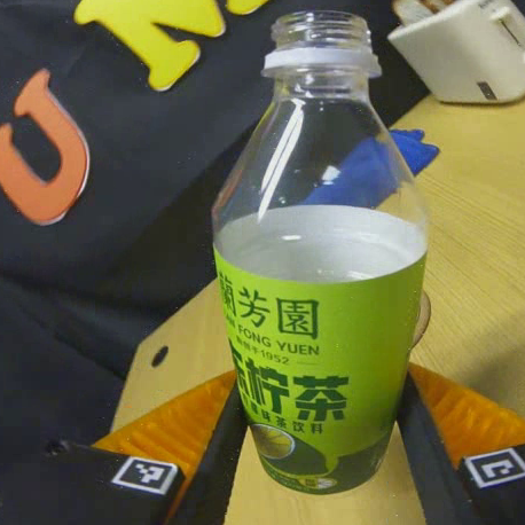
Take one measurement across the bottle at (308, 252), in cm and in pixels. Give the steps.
Real size ≈ 5.4 cm
Endpoints: (215, 257), (426, 247)
Size in the image = √((426 - 215)² + (257 - 247)²) = 211 px
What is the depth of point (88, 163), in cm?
55.5
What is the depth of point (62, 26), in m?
0.453
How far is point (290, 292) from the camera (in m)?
0.082
